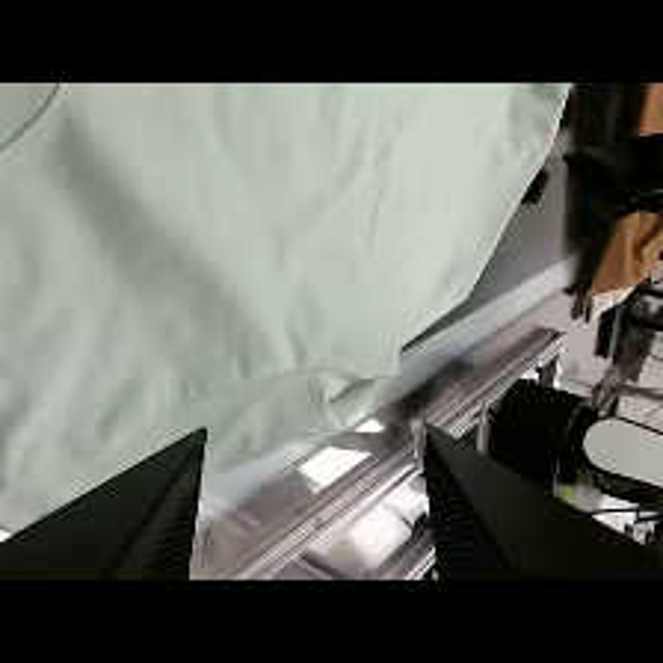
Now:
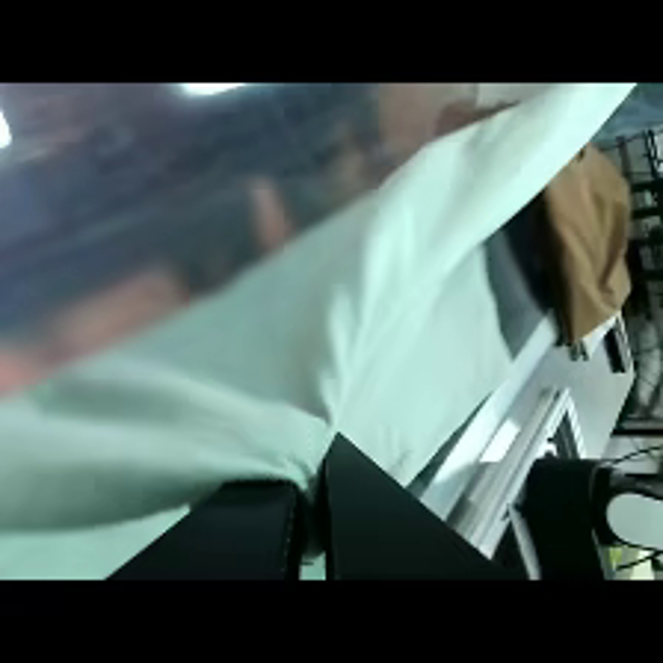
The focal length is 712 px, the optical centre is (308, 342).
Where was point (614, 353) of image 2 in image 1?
[604, 338]
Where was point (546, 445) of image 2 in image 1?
[532, 372]
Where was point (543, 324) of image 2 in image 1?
[570, 259]
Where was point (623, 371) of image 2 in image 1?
[604, 357]
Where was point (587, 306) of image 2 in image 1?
[616, 264]
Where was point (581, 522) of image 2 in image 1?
[548, 450]
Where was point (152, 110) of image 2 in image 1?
out of view
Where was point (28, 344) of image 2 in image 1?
out of view
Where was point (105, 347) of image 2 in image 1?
out of view
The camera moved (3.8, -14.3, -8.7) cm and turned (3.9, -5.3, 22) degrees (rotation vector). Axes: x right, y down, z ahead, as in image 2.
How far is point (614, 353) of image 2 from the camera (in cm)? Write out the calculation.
Match in image 1: (604, 338)
Lens distortion: small
Corrected for the turn = (604, 338) rotated by (-3.9, 5.3, -22) degrees = (667, 258)
Disparity in y = 258 − 353 = -95 px
Pixels from centre = 258 − 342 = -84 px
Depth = (focal length × move down − pixels from centre × move ahead) / disparity = (712 × (-14.3) − (-84) × (-8.7)) / (-95) = (-10181.6 − 730.8) / (-95) = -10912.4 / (-95) = 114.9 cm
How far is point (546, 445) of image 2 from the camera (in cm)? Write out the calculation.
Match in image 1: (532, 372)
Lens distortion: small
Corrected for the turn = (532, 372) rotated by (-3.9, 5.3, -22) degrees = (610, 319)
Disparity in y = 319 − 445 = -126 px
Pixels from centre = 319 − 342 = -23 px
Depth = (focal length × move down − pixels from centre × move ahead) / disparity = (712 × (-14.3) − (-23) × (-8.7)) / (-126) = (-10181.6 − 200.1) / (-126) = -10381.7 / (-126) = 82.4 cm
